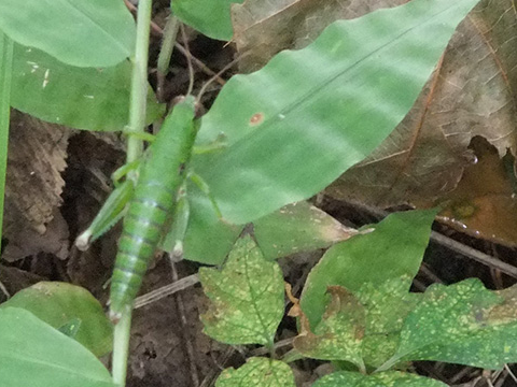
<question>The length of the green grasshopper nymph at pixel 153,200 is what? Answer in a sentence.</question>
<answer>The longest side of the green grasshopper nymph at pixel 153,200 is approximately 3.5 cm.</answer>
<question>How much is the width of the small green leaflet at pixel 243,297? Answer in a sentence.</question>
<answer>In reality, the small green leaflet at pixel 243,297 is 1.0 cm wide.</answer>
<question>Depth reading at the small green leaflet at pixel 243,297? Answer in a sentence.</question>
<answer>Measured from the camera, the small green leaflet at pixel 243,297 is 12.0 cm away.</answer>
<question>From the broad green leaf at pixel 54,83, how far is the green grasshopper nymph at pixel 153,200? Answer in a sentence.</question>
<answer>A straight line from the broad green leaf at pixel 54,83 to the green grasshopper nymph at pixel 153,200 would be 2.2 cm long.</answer>
